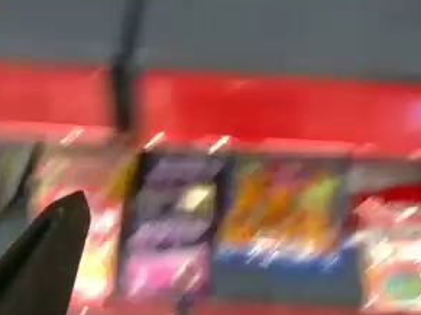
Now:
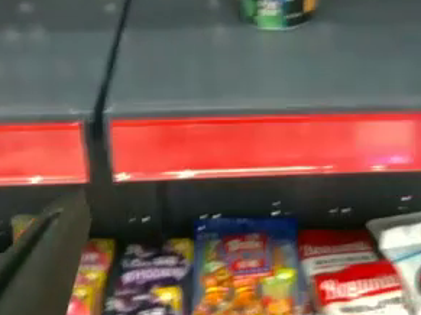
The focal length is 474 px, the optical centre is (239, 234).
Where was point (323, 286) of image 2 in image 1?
[365, 204]
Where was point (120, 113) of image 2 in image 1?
[156, 62]
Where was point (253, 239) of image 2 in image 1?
hidden
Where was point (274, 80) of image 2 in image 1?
[357, 20]
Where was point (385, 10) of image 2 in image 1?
out of view
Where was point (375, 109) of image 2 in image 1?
out of view
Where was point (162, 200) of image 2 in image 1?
hidden
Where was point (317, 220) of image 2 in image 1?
hidden
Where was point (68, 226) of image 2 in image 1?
on the gripper
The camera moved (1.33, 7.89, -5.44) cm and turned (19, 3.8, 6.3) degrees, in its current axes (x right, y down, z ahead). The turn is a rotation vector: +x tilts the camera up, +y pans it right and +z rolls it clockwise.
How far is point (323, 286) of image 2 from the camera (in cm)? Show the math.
Same point in image 1: (365, 204)
Lens distortion: small
With the camera's turn undone = (365, 204) rotated by (-19, -3.8, -6.3) degrees = (340, 351)
Parallax in y = 351 - 286 = 65 px
Pixels from centre = 351 - 234 = 117 px
Depth = (focal length × move down - pixels from centre × move ahead) / parallax = (474 × 7.89 - 117 × (-5.44)) / 65 = (3739.86 - (-636.48)) / 65 = 4376.34 / 65 = 67.3 cm
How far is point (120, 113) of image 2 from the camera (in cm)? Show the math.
Same point in image 1: (156, 62)
Lens distortion: small
With the camera's turn undone = (156, 62) rotated by (-19, -3.8, -6.3) degrees = (119, 236)
Parallax in y = 236 - 113 = 123 px
Pixels from centre = 236 - 234 = 2 px
Depth = (focal length × move down - pixels from centre × move ahead) / parallax = (474 × 7.89 - 2 × (-5.44)) / 123 = (3739.86 - (-10.88)) / 123 = 3750.74 / 123 = 30.5 cm
